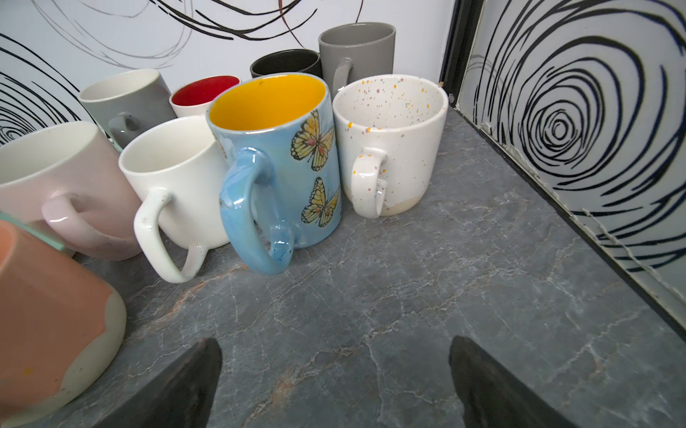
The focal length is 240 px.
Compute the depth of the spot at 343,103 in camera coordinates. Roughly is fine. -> It's roughly 8 in from the lens.
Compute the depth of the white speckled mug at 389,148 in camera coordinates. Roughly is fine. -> It's roughly 7 in from the lens.
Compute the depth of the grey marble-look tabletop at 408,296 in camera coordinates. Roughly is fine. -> It's roughly 7 in from the lens.
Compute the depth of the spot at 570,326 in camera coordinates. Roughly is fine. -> It's roughly 6 in from the lens.
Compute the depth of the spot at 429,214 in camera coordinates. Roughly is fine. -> It's roughly 9 in from the lens.
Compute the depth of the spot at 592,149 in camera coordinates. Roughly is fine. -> It's roughly 9 in from the lens.
